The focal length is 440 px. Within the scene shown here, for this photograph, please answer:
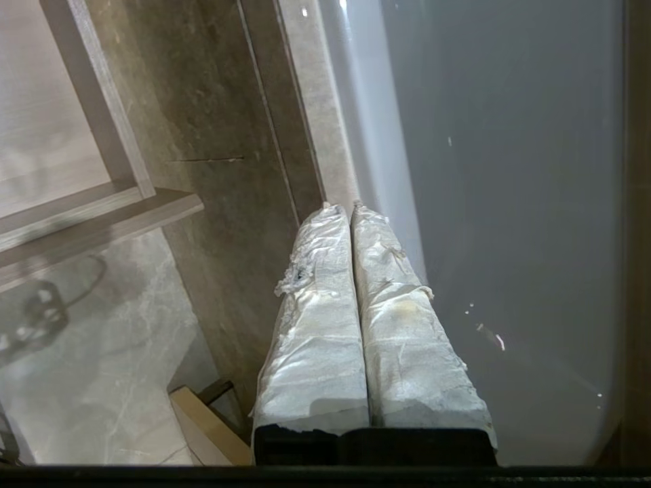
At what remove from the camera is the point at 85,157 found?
593 mm

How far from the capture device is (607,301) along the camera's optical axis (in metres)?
1.077

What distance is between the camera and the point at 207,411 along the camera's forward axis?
94.6cm

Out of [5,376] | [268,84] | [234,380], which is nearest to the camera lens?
[268,84]

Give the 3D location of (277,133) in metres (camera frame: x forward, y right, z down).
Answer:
(0.475, -0.054, -0.120)

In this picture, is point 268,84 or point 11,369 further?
point 11,369

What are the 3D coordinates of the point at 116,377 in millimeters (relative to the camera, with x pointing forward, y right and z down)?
(922, -451, 287)

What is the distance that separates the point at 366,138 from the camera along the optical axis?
1.457 ft

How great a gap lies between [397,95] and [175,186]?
475 mm

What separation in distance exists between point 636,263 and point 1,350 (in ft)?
4.595

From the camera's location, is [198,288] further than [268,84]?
Yes

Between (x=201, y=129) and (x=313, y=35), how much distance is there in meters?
0.265

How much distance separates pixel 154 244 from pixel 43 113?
16.51 inches

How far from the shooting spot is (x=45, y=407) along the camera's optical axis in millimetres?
838

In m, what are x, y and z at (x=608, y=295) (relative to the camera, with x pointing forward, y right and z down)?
(1.071, 0.677, 0.124)

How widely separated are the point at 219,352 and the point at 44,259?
0.625m

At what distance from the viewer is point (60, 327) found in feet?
2.743

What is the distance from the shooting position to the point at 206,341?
1045mm

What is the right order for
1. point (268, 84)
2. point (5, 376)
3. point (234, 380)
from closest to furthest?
point (268, 84), point (5, 376), point (234, 380)

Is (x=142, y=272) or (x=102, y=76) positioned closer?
(x=102, y=76)

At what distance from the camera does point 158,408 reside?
3.264ft

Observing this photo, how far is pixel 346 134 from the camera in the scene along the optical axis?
17.60 inches

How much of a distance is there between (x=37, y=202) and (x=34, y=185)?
0.023m
